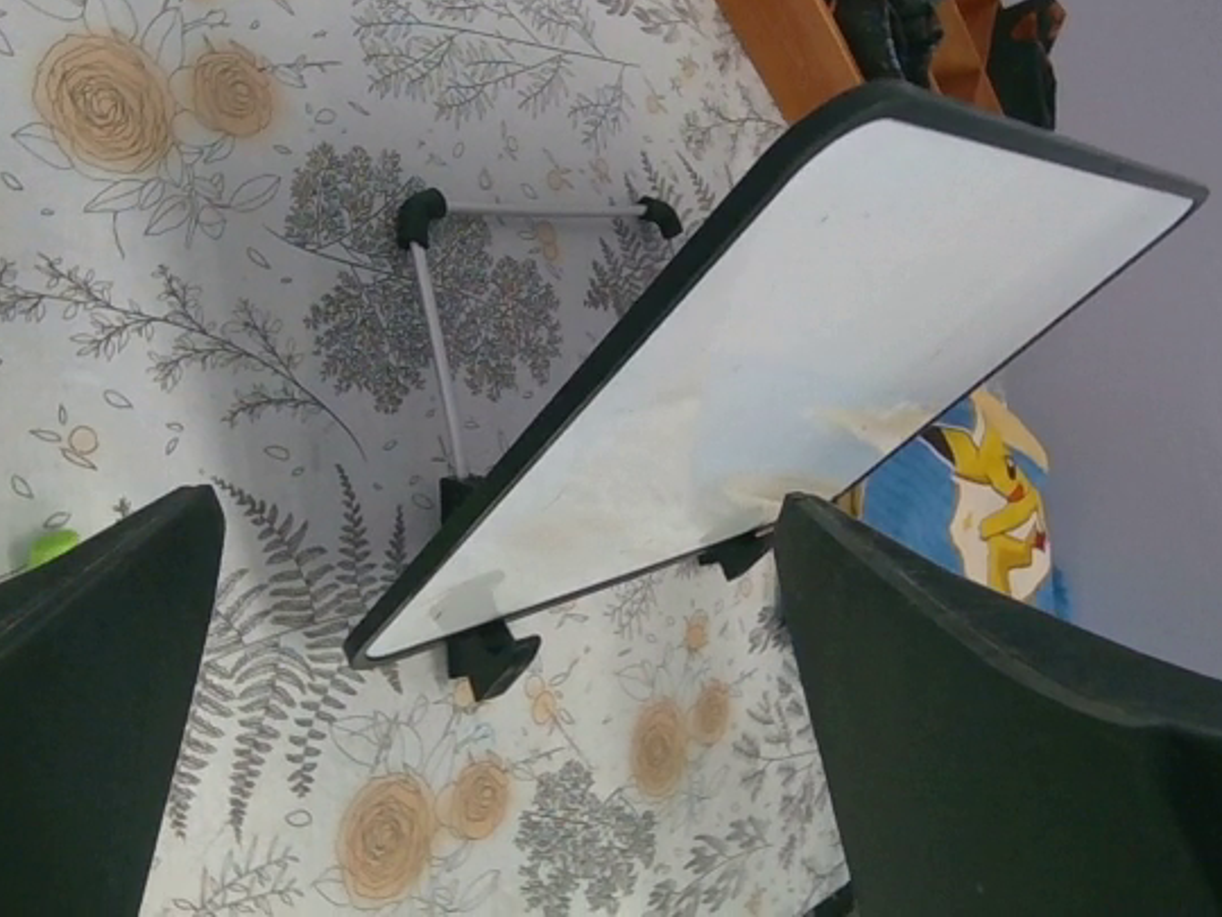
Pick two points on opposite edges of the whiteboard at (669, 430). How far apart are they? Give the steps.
Actual size: about 22.0 cm
Endpoints: (388, 657), (1040, 131)
Size in the image = sqrt((1040 - 388)^2 + (657 - 131)^2) = 838 px
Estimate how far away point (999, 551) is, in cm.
70.9
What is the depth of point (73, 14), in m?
0.261
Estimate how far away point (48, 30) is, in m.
0.256
